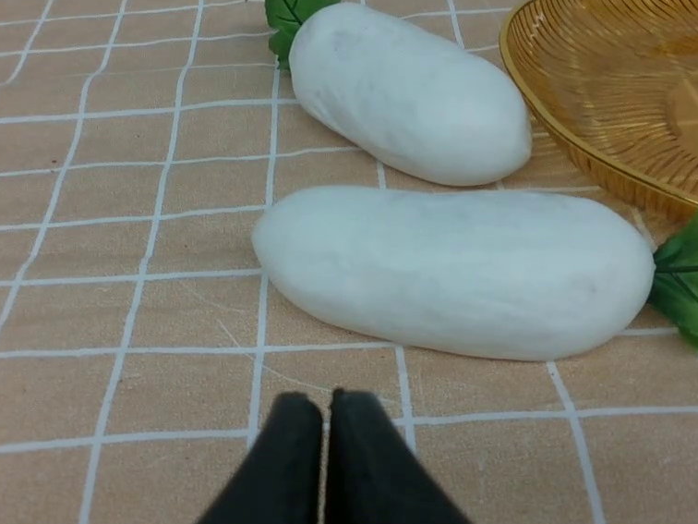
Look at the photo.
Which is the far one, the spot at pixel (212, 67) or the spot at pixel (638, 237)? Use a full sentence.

Looking at the spot at pixel (212, 67) and the spot at pixel (638, 237), the one further back is the spot at pixel (212, 67).

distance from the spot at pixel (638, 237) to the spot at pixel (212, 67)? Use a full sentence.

Taking depth into account, the spot at pixel (638, 237) and the spot at pixel (212, 67) are 253 millimetres apart.

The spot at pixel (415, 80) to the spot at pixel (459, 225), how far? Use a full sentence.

From the spot at pixel (415, 80) to the spot at pixel (459, 225) it is 84 millimetres.

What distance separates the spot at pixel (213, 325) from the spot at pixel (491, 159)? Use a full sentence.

The straight-line distance between the spot at pixel (213, 325) and the spot at pixel (491, 159) is 123 millimetres.

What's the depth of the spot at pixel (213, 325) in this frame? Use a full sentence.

Measured from the camera, the spot at pixel (213, 325) is 295 millimetres away.

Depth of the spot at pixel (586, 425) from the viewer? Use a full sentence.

Along the camera's viewing axis, the spot at pixel (586, 425) is 256 millimetres out.

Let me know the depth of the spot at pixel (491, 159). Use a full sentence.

The distance from the camera to the spot at pixel (491, 159) is 322 millimetres.

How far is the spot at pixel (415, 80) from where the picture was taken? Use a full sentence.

In camera coordinates, the spot at pixel (415, 80) has a depth of 328 millimetres.

